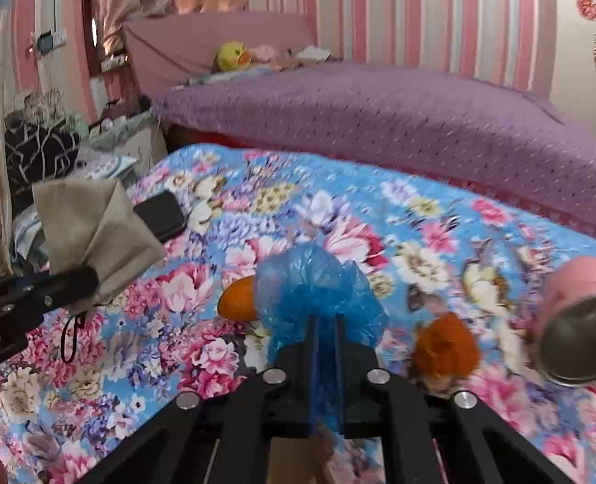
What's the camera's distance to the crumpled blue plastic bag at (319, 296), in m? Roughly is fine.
approximately 0.13 m
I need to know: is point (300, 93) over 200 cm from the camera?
no
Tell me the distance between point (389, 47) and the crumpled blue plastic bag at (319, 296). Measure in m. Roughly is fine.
approximately 2.83 m
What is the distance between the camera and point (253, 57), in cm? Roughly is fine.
approximately 167 cm
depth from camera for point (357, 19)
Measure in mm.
approximately 2050 mm
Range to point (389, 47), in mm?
approximately 2099 mm
